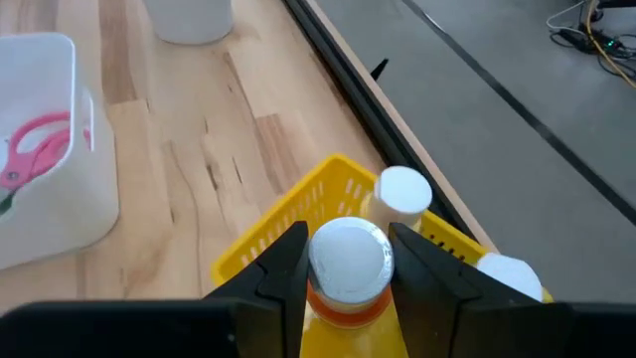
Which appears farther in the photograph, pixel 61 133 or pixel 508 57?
pixel 508 57

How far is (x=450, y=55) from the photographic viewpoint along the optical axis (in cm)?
192.0

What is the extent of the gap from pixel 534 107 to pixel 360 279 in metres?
2.014

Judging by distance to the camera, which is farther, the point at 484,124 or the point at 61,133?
the point at 484,124

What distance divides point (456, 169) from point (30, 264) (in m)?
1.435

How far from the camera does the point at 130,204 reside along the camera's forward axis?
9.76 inches

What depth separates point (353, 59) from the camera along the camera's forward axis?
1.232 feet

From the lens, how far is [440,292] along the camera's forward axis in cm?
6.5

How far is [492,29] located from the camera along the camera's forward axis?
2142 mm

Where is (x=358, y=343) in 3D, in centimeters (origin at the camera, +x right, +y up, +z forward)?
(2.5, -10.2, 20.2)

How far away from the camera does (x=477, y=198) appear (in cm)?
132.5

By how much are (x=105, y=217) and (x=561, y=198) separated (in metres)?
1.648

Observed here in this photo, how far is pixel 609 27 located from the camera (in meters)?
2.224

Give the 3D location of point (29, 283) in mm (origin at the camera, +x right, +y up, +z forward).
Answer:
(-188, -67, 209)

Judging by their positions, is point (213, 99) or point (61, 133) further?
point (213, 99)

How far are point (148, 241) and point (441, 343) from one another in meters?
0.223

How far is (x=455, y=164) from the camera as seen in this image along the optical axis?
1419 mm

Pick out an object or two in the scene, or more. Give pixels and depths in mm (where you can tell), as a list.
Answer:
- yellow tray [260,248]
- orange paint bottle [347,270]: 92 mm
